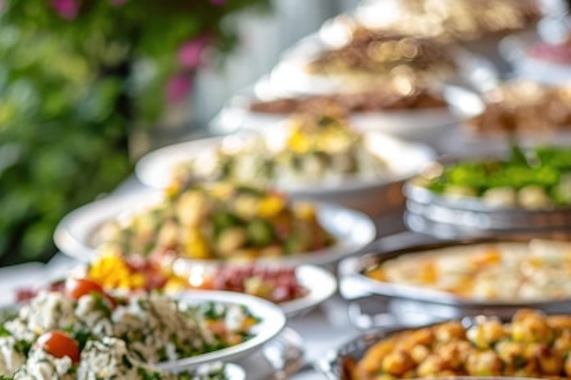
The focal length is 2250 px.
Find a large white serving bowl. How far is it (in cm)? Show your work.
Pixel: (136, 200)
Edge pixels: (59, 222), (373, 236)
Apparent size = sqrt((373 - 59)^2 + (236 - 222)^2) = 314 px
Physical size: about 39.7 cm
Distance from the camera = focal length * physical size / apparent size = 2250 * 39.7 / 314 = 284.5 cm
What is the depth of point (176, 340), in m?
2.069
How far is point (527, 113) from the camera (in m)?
3.674
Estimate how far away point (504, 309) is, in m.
2.285
